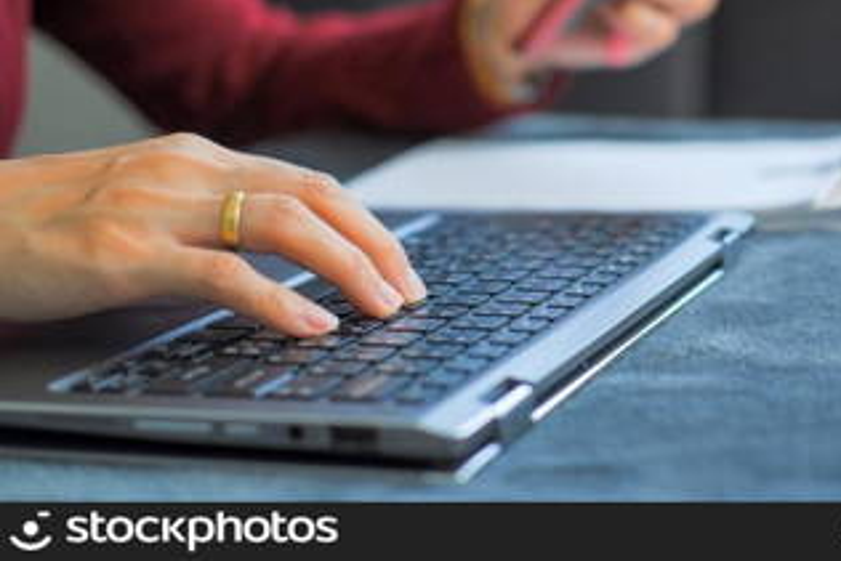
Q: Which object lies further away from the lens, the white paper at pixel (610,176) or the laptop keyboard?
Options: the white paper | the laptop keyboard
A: the white paper
